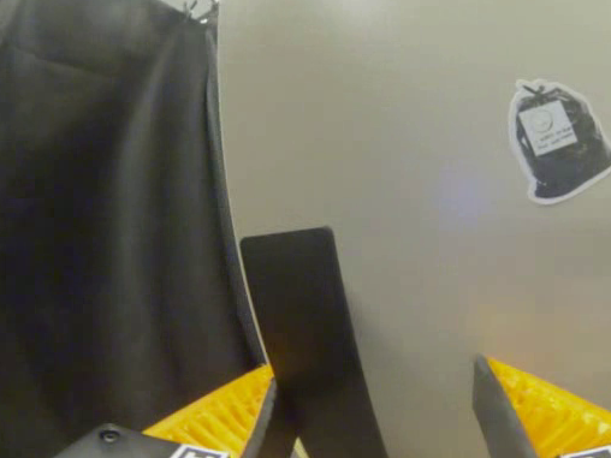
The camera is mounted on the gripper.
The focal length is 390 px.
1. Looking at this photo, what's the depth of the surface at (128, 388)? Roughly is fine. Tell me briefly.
The camera sees the surface at (128, 388) at a depth of 61 centimetres.
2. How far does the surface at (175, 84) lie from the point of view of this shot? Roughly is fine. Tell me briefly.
The surface at (175, 84) lies at roughly 79 centimetres from the camera.
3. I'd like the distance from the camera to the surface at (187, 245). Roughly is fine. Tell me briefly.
Seen from the camera, the surface at (187, 245) lies at a depth of 72 centimetres.
